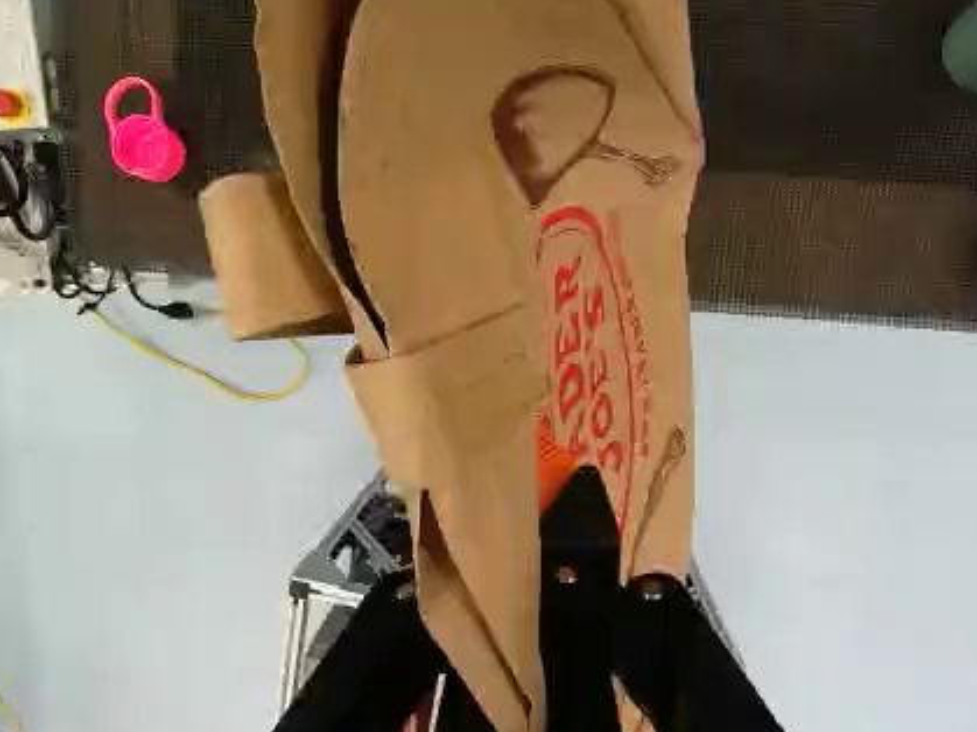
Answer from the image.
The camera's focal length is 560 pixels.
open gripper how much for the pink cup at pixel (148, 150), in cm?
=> 4.9
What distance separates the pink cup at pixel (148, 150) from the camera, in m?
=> 0.462
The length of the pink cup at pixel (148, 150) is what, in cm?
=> 9.0
